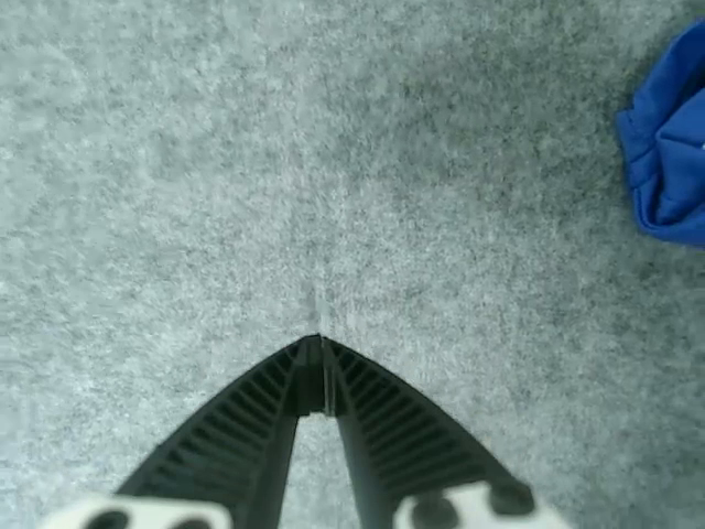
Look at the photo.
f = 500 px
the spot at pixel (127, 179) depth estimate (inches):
8.3
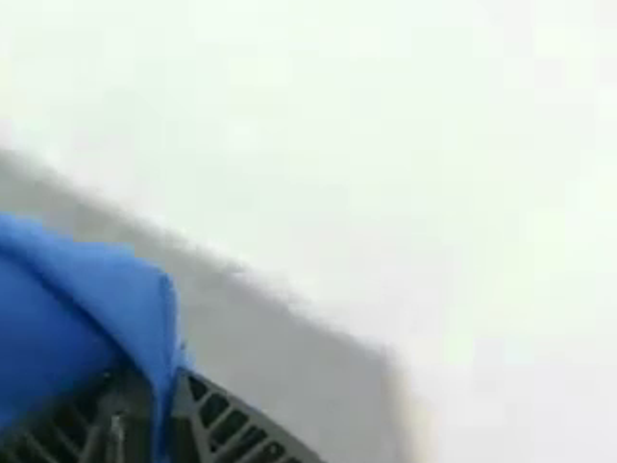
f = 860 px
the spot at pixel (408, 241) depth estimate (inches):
27.4
